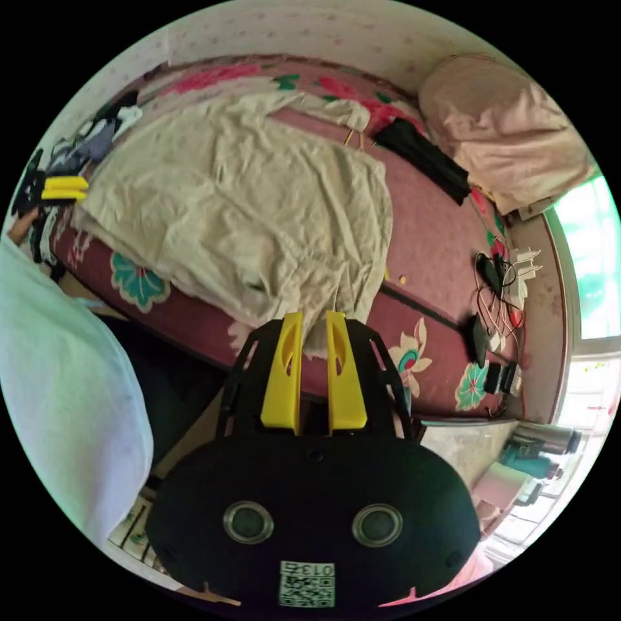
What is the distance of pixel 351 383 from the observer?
72 mm

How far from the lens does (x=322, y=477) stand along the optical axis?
0.039 meters

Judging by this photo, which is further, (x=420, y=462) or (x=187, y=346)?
(x=187, y=346)

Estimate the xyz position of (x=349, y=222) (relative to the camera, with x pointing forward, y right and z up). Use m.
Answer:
(0.268, 0.060, 0.151)

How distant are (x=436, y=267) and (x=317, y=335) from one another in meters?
0.287

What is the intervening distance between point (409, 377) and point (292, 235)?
310mm

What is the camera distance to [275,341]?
0.304 feet

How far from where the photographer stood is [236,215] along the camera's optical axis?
0.233 meters

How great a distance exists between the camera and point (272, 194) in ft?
0.821

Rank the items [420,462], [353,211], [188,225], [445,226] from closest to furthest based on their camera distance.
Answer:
[420,462] → [188,225] → [353,211] → [445,226]

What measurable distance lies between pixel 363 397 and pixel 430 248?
1.238ft

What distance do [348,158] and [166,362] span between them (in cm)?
48.8

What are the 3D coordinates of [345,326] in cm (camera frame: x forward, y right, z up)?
(10.4, 1.9, -0.6)

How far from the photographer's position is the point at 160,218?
0.190m

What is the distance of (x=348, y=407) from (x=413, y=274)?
313 millimetres

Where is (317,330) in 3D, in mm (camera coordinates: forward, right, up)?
(250, 7, -20)

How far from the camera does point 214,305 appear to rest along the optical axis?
9.27 inches

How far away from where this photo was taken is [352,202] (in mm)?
273

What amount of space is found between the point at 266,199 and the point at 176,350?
270 mm

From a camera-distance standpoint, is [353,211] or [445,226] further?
[445,226]

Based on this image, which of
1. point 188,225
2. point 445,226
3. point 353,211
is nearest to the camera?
point 188,225

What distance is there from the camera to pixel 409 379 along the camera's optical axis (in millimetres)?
289

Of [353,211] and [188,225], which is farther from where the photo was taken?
[353,211]
